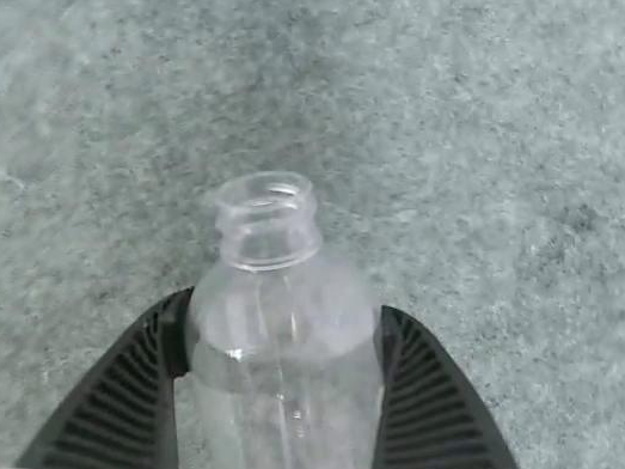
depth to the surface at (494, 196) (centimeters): 23.1
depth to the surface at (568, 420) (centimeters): 22.0
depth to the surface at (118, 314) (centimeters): 20.6
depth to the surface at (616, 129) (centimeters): 24.3
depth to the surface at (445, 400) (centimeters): 9.9
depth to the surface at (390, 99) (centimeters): 23.2
